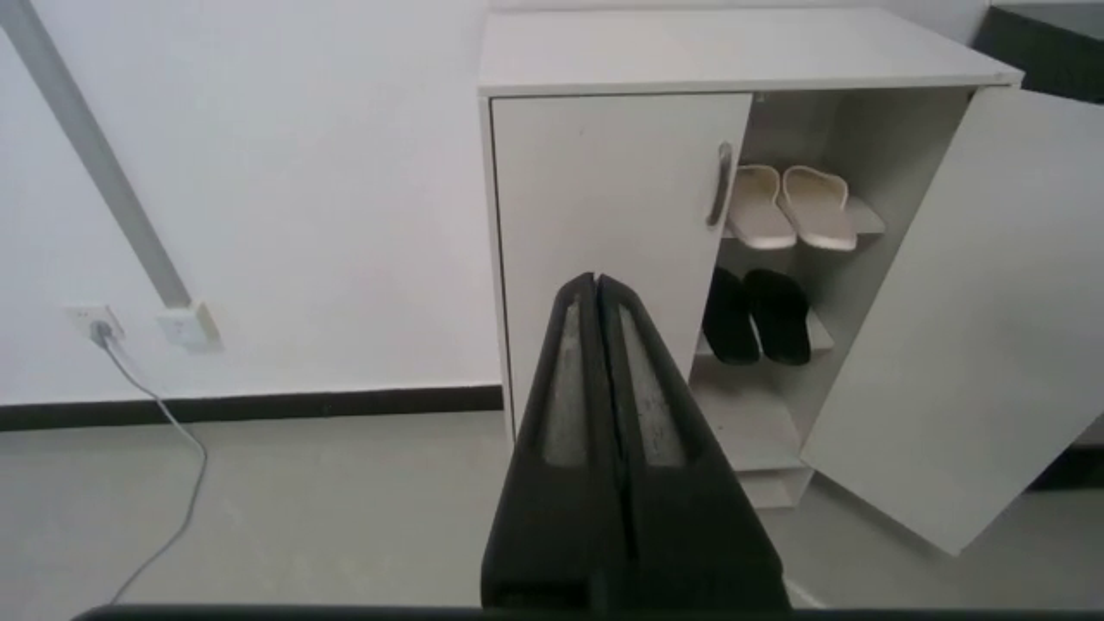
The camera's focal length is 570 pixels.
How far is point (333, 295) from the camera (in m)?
0.945
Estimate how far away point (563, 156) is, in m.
0.514
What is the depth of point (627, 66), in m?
0.503
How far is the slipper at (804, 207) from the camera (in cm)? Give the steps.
Physical span ≈ 7.4 cm
Edges: (782, 207), (844, 207)
Span in pixels = 844 - 782 = 62 px
Depth = focal length · physical span / span in pixels = 570 · 7.4 / 62 = 68.0 cm
